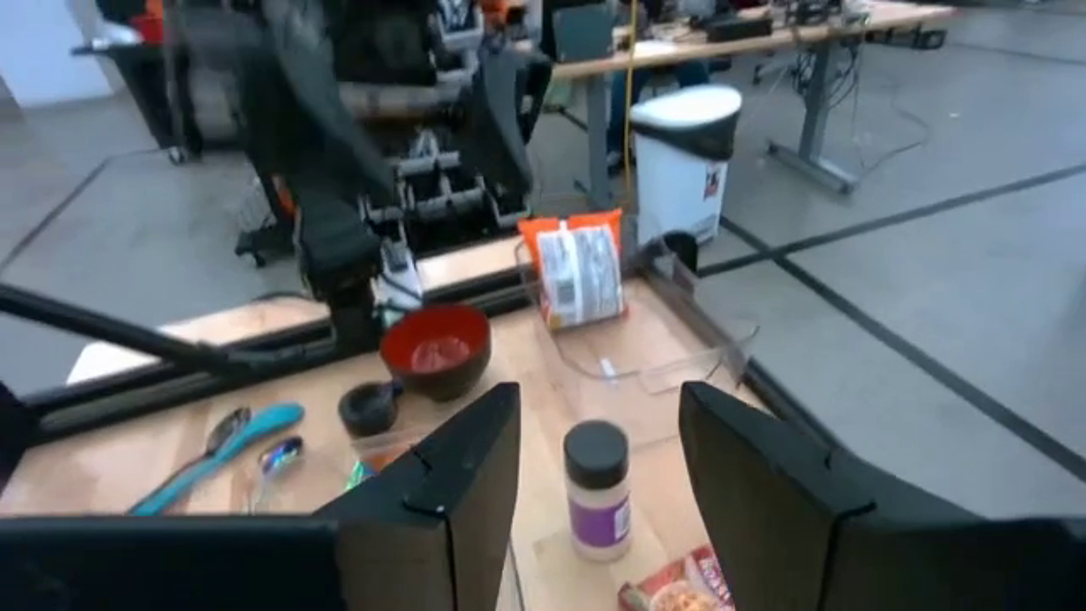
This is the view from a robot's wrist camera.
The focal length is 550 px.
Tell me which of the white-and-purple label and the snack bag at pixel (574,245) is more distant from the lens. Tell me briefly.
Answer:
The snack bag, it's more distant.
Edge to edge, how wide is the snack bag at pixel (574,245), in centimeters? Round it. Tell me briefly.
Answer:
I'd estimate 10 centimetres.
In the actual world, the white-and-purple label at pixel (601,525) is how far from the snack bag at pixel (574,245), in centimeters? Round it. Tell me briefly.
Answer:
~31 centimetres
